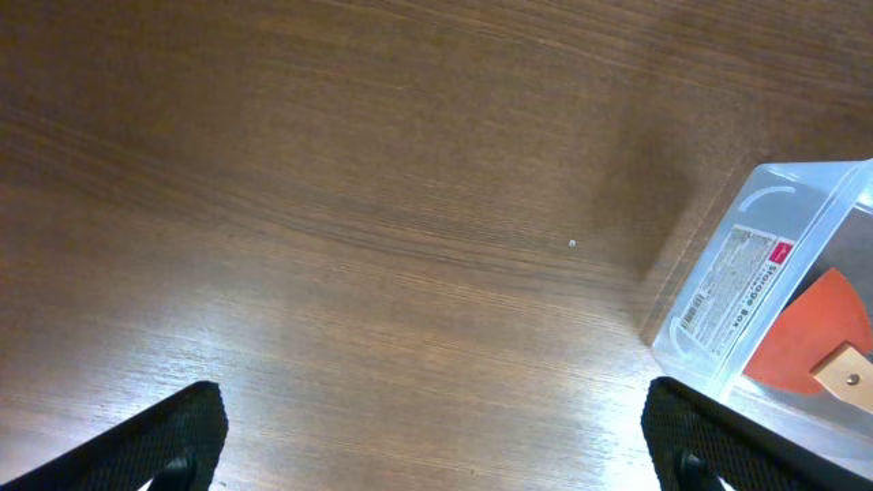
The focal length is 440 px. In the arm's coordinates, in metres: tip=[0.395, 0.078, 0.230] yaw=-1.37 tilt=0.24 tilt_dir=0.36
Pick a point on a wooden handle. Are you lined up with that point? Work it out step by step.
Wooden handle: at (843, 373)
Spot straight below the gripper: (449, 222)
Offset right in the picture ≈ 0.295 m
Offset up in the picture ≈ -0.104 m
Picture right, in the arm's axes = (cos(yaw), sin(yaw)) = (cos(-1.37), sin(-1.37)) = (0.199, -0.980)
Picture up, in the arm's axes = (-sin(yaw), cos(yaw)) = (0.980, 0.199)
Move = offset right * picture right + offset up * picture up = 0.295 * (0.199, -0.980) + (-0.104) * (0.980, 0.199) = (-0.043, -0.310) m
Target = tip + move = (0.395, 0.078) + (-0.043, -0.310) = (0.352, -0.232) m
Distance to move = sqrt((-0.043)^2 + (-0.310)^2) = 0.313 m
Lined up (within 0.02 m)? 0.313 >= 0.02, so no
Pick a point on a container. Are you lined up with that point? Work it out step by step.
Container: at (795, 225)
Spot straight below the gripper: (449, 222)
Offset right in the picture ≈ 0.196 m
Offset up in the picture ≈ 0.014 m
Picture right, in the arm's axes = (cos(yaw), sin(yaw)) = (cos(-1.37), sin(-1.37)) = (0.199, -0.980)
Picture up, in the arm's axes = (-sin(yaw), cos(yaw)) = (0.980, 0.199)
Move = offset right * picture right + offset up * picture up = 0.196 * (0.199, -0.980) + 0.014 * (0.980, 0.199) = (0.053, -0.189) m
Target = tip + move = (0.395, 0.078) + (0.053, -0.189) = (0.448, -0.111) m
Distance to move = sqrt(0.053^2 + (-0.189)^2) = 0.196 m
Lined up (within 0.02 m)? 0.196 >= 0.02, so no
